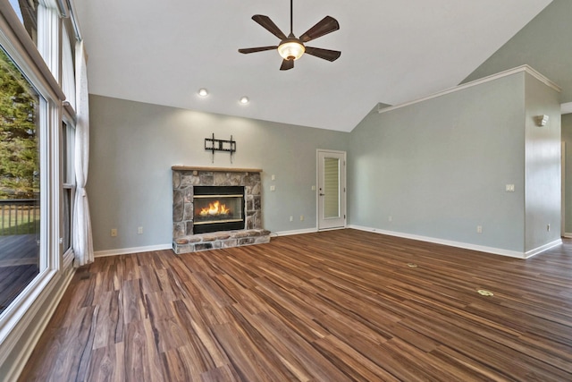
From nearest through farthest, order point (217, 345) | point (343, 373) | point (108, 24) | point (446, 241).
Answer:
point (343, 373) < point (217, 345) < point (108, 24) < point (446, 241)

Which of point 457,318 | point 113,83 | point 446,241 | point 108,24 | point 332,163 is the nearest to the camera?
point 457,318

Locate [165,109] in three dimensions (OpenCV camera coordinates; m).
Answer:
(-2.21, -1.50, 4.67)

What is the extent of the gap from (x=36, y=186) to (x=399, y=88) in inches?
247

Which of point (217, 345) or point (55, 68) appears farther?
point (55, 68)

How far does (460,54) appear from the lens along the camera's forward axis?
16.3 feet

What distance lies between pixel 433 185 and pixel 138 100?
5.78 m

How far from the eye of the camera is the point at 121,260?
3.90 meters

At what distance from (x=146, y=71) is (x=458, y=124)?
549 centimetres

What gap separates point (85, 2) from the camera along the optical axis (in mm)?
2955

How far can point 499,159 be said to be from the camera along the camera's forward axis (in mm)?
4234

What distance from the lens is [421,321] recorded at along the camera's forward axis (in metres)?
2.09

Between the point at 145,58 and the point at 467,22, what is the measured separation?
5.30 m

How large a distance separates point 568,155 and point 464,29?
12.8 feet

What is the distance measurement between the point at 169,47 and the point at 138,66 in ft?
2.01

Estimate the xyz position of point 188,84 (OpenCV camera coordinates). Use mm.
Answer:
(-1684, -1830, 4371)

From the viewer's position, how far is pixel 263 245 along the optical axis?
493 centimetres

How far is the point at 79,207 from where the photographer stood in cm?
341

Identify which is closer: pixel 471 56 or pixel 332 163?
pixel 471 56

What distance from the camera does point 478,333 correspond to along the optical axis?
192 centimetres

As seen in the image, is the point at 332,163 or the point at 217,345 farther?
the point at 332,163

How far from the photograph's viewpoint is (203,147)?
16.5ft

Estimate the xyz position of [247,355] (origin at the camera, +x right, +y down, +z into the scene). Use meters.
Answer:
(-0.25, 1.08, 1.66)
